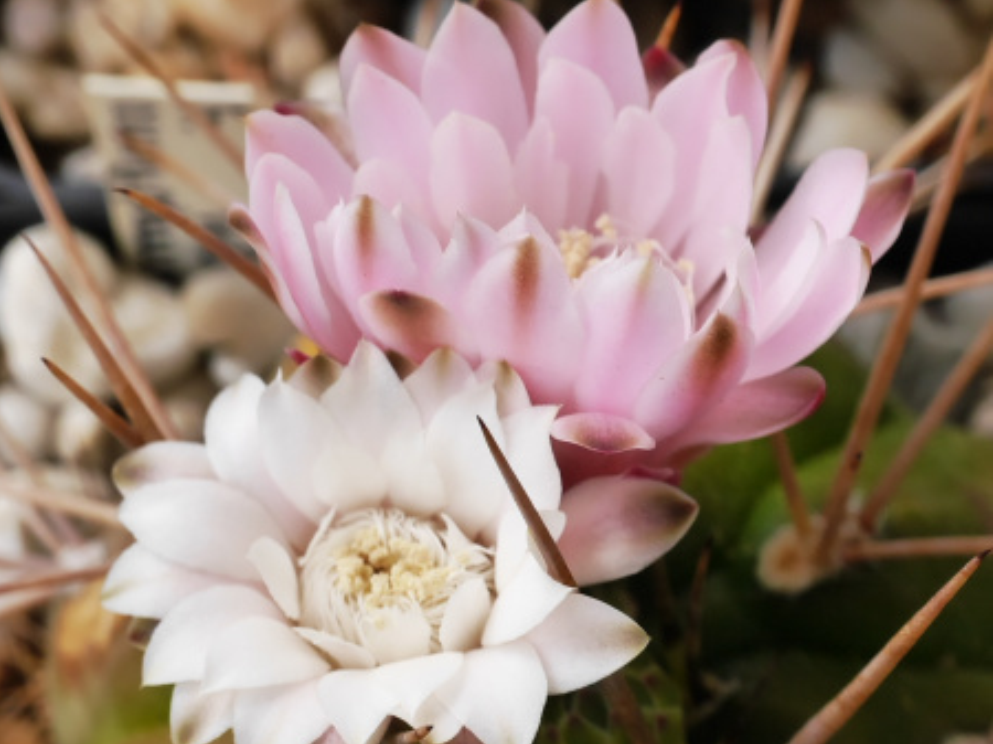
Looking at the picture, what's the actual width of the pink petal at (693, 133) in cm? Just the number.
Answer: 0.8
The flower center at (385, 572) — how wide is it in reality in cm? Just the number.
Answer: 1.4
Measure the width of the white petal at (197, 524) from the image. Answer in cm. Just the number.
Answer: 0.6
